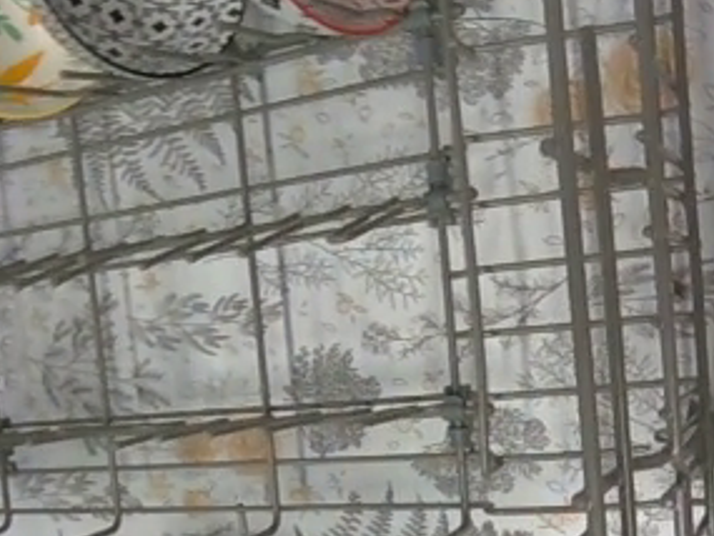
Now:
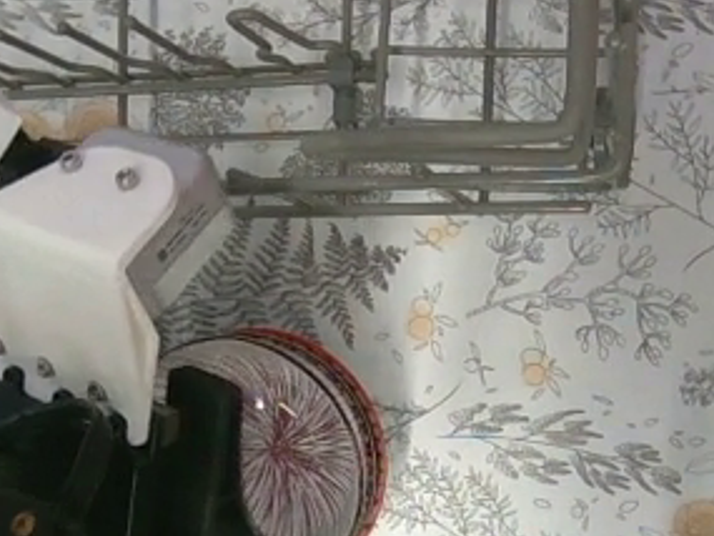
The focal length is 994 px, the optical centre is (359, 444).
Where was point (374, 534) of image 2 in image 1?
out of view
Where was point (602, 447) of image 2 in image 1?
out of view
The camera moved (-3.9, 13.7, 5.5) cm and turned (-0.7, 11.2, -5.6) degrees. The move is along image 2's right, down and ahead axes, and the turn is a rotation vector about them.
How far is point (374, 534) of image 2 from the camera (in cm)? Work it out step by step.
In image 1: out of view, so can't triangulate
Depth by eye ~ 49.5 cm
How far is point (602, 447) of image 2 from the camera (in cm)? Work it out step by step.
In image 1: out of view, so can't triangulate
Depth by eye ~ 46.2 cm
